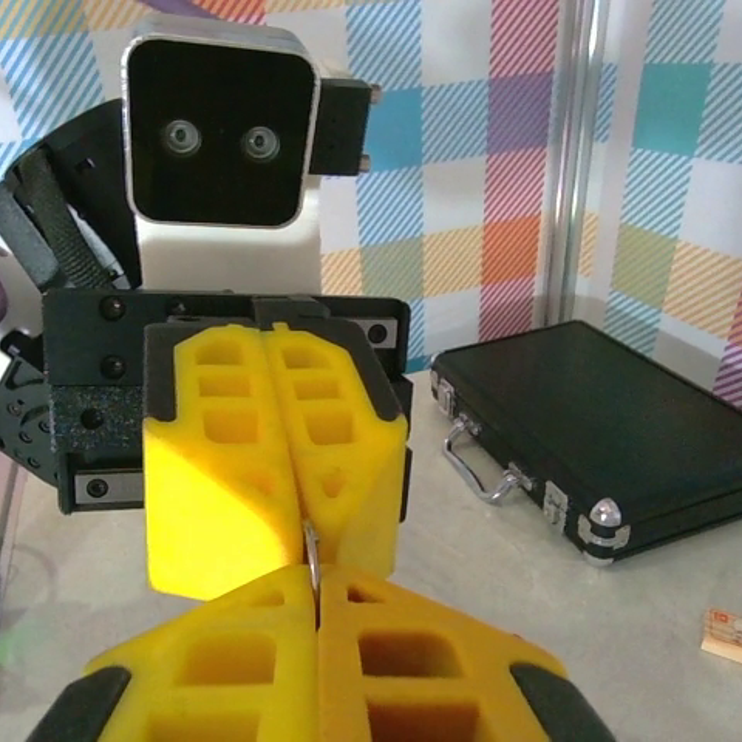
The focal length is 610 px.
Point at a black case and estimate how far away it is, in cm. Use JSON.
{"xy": [633, 459], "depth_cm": 49.8}
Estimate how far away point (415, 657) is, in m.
0.073
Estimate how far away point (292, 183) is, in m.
0.150
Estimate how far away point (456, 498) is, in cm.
57.8
